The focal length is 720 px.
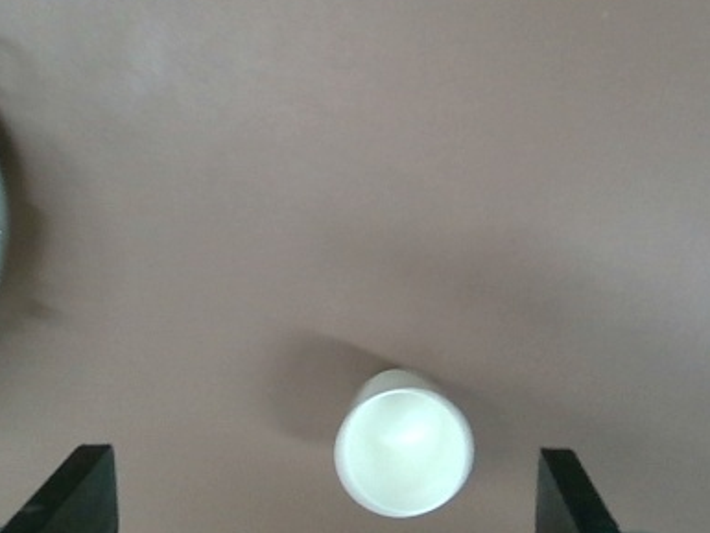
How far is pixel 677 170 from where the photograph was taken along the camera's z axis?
48.9cm

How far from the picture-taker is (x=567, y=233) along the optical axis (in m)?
0.49

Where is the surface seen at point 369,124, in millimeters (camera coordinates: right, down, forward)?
(10, -97, 484)

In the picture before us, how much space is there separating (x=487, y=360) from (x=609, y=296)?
0.10 meters

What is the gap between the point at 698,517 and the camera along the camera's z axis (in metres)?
0.53

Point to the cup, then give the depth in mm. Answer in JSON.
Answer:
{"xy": [402, 447], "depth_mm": 440}

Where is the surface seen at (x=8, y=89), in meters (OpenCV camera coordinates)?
(-0.234, -0.120, 0.479)

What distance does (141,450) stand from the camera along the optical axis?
516 millimetres

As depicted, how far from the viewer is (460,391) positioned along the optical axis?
0.51m

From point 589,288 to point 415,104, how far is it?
178 millimetres

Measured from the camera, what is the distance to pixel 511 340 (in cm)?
50.6

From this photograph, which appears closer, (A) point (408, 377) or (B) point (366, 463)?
(B) point (366, 463)

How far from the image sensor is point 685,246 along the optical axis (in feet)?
1.63

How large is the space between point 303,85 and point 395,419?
0.23 meters

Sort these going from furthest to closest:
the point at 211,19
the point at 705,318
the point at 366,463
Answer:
the point at 705,318, the point at 211,19, the point at 366,463

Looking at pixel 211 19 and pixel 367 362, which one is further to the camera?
pixel 367 362

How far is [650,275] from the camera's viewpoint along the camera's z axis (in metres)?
0.50

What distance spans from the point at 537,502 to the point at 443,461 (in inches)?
11.42
